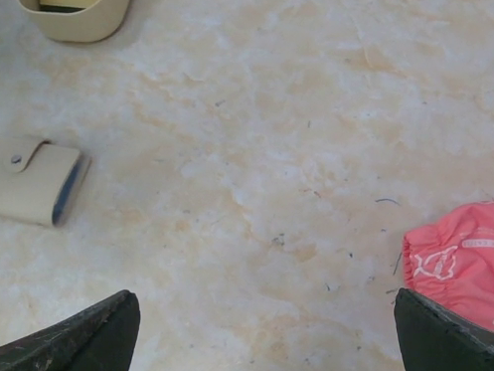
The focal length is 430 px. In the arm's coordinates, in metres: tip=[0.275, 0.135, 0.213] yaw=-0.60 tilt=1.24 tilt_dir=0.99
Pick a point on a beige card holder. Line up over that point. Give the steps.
Beige card holder: at (24, 172)
Going straight down, the gripper lands at: (284, 359)
Offset right in the picture ≈ -0.235 m
Offset up in the picture ≈ 0.163 m
Picture right, in the arm's axes = (cos(yaw), sin(yaw)) = (cos(-0.60), sin(-0.60)) = (0.825, -0.565)
Picture up, in the arm's axes = (-sin(yaw), cos(yaw)) = (0.565, 0.825)
Move = offset right × picture right + offset up × picture up = -0.235 × (0.825, -0.565) + 0.163 × (0.565, 0.825) = (-0.102, 0.267) m
New position = tip + move = (0.275, 0.135) + (-0.102, 0.267) = (0.173, 0.402) m
Distance to move = √((-0.102)² + 0.267²) = 0.286 m
Lined up before the move (within 0.02 m)? 0.286 ≥ 0.02, so no
